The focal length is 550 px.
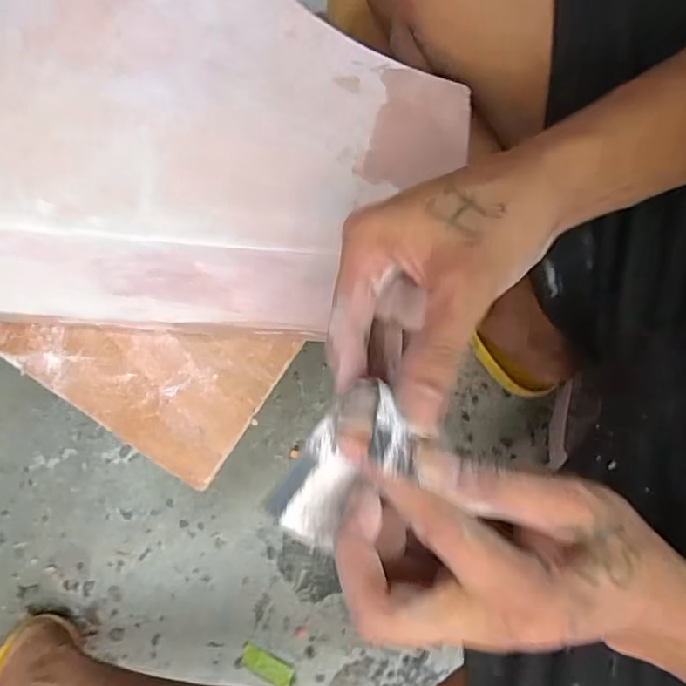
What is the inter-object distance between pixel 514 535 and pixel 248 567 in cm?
52.3

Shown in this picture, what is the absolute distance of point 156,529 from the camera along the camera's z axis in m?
0.68

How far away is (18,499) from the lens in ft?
2.29

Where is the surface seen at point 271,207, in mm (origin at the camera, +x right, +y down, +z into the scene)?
(-43, -82, 334)

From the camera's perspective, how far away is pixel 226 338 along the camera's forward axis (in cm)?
45.5

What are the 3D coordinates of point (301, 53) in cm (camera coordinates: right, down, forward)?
(-2.7, -18.4, 35.2)

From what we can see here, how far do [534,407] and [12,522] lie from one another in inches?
26.57

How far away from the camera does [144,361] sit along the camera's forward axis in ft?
1.49

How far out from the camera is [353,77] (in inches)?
13.68

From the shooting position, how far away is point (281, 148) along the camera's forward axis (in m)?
0.34

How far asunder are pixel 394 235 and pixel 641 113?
0.13 metres

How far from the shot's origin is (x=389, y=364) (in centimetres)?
25.8

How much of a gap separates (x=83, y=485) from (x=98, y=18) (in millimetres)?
540

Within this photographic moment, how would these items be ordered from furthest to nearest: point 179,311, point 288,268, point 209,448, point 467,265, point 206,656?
point 206,656 → point 209,448 → point 179,311 → point 288,268 → point 467,265

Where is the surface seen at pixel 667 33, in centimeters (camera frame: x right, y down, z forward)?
(21.1, -20.1, 35.6)

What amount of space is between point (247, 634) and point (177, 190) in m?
0.53

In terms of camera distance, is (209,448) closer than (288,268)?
No

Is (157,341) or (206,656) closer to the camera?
(157,341)

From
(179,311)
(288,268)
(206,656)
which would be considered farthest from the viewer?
(206,656)

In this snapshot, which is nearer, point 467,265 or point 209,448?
point 467,265

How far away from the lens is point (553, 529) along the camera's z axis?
210 mm

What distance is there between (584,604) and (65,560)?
665 mm

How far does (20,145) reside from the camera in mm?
348
